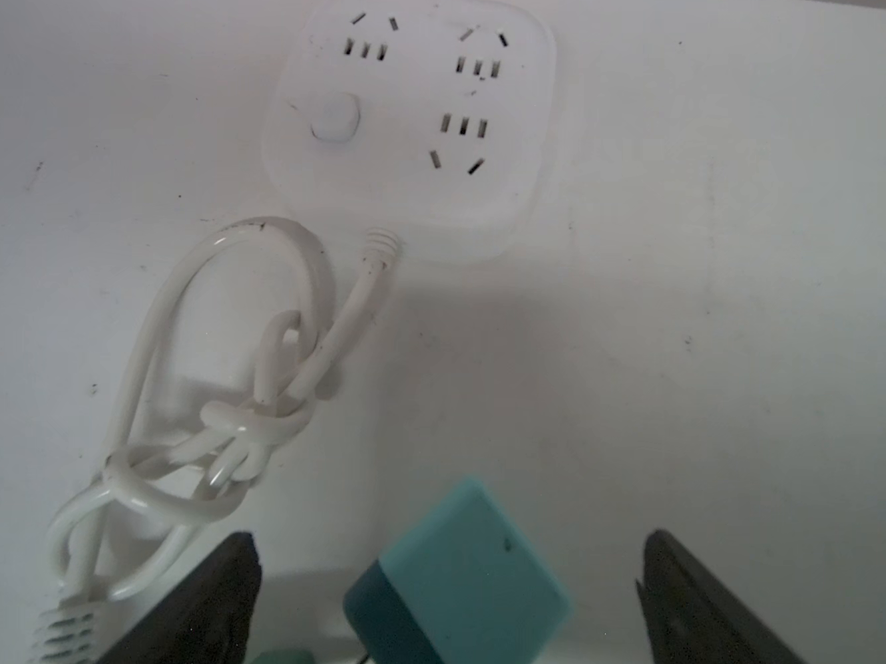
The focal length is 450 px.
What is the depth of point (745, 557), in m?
0.134
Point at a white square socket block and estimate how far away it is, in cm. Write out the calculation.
Pixel: (413, 97)
Endpoints: (275, 95), (542, 145)
Size in pixels = √((542 − 275)² + (145 − 95)²) = 272 px
True size ≈ 9.6 cm
Distance from the camera = focal length × true size / size in pixels = 450 × 9.6 / 272 = 15.9 cm
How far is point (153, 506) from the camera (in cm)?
11.6
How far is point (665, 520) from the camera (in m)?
0.138
